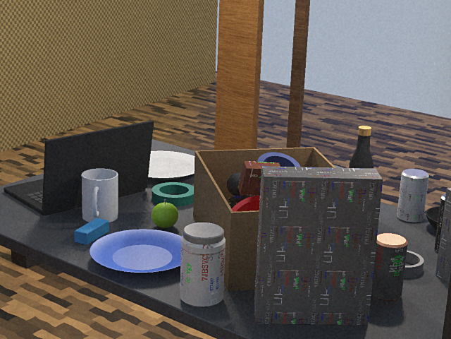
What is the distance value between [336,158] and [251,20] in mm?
1723

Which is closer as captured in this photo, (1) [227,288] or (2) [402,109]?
(1) [227,288]

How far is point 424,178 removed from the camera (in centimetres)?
204.8

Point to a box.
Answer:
(316,245)

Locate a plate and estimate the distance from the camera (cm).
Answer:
(138,251), 186.1 cm

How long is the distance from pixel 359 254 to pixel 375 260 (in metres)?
0.143

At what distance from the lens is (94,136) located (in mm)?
2043

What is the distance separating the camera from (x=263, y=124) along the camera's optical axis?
615.6cm

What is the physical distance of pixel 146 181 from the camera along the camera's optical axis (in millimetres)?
2220

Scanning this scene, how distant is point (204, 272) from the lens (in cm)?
160.3

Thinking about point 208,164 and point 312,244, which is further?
point 208,164

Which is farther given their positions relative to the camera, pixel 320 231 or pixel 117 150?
pixel 117 150

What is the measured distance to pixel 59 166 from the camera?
201.1 cm

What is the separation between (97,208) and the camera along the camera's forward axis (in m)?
1.999

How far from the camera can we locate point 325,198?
4.936ft

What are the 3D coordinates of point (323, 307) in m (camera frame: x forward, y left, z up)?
(1.575, -0.183, -0.257)

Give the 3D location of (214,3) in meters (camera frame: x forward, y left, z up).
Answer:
(7.152, 0.093, 1.400)

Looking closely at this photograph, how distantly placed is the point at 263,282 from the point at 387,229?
590 mm

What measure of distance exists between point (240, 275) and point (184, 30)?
532.3 cm
